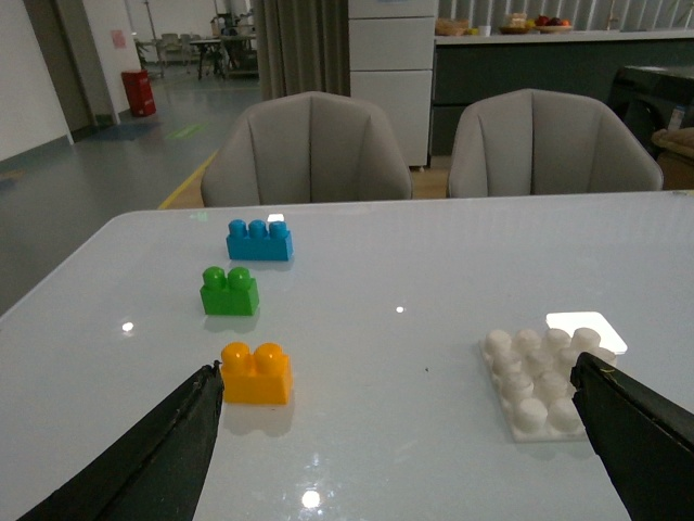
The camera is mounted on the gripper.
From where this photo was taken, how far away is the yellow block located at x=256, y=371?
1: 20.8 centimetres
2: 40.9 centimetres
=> 2
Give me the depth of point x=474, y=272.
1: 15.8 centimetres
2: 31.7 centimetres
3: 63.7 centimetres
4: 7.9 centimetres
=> 3
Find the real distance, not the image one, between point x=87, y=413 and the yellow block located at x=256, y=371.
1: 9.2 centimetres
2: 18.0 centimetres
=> 2
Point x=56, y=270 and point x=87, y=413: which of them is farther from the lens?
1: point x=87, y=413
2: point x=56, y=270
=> 2
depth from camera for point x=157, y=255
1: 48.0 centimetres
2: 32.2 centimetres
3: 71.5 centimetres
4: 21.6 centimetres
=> 3
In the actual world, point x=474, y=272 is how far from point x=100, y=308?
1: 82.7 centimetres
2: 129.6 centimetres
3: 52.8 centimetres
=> 3
